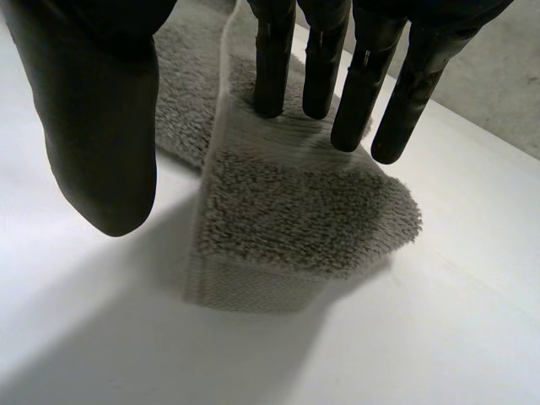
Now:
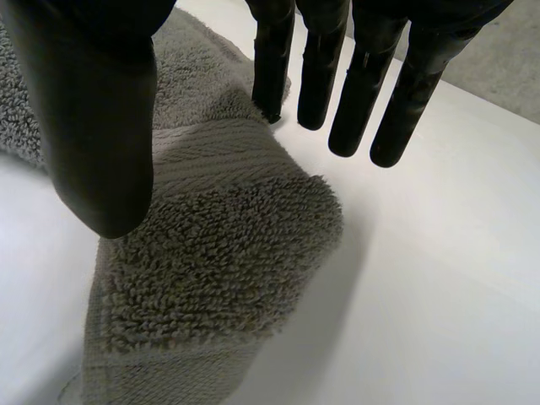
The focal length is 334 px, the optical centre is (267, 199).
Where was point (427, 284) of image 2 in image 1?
[494, 314]
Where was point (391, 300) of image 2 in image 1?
[466, 323]
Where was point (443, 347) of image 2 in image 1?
[515, 371]
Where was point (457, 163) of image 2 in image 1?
[508, 210]
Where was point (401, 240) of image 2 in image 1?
[467, 272]
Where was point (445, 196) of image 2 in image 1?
[501, 238]
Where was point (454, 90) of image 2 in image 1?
[496, 140]
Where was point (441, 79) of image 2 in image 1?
[483, 128]
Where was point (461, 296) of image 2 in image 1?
[525, 330]
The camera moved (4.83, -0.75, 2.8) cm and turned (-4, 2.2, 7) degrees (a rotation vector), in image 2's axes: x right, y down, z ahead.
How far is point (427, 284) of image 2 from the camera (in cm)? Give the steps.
Same point in image 1: (494, 314)
Lens distortion: small
With the camera's turn undone = (494, 314) rotated by (4, -2.2, -7) degrees = (482, 260)
Disparity in x = 482 - 427 = 55 px
Pixels from centre = 482 - 267 = 215 px
Depth = (focal length * move right - pixels from centre * move ahead) / disparity = (334 * 4.83 - 215 * 2.8) / 55 = (1613.22 - 602) / 55 = 1011.22 / 55 = 18.4 cm
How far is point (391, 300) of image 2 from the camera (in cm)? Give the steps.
Same point in image 1: (466, 323)
Lens distortion: small
With the camera's turn undone = (466, 323) rotated by (4, -2.2, -7) degrees = (457, 272)
Disparity in x = 457 - 391 = 66 px
Pixels from centre = 457 - 267 = 190 px
Depth = (focal length * move right - pixels from centre * move ahead) / disparity = (334 * 4.83 - 190 * 2.8) / 66 = (1613.22 - 532) / 66 = 1081.22 / 66 = 16.4 cm
